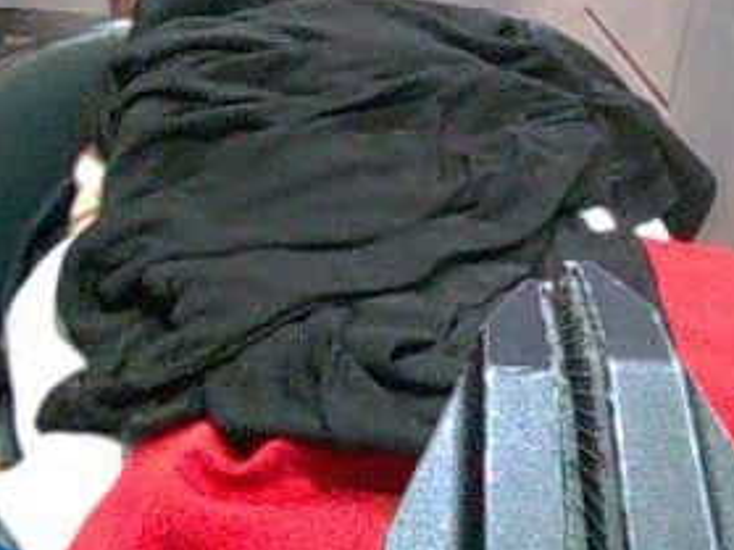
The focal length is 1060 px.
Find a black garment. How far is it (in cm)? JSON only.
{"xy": [343, 175], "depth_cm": 38.0}
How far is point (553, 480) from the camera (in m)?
0.08
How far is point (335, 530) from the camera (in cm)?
24.3
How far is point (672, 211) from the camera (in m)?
0.46
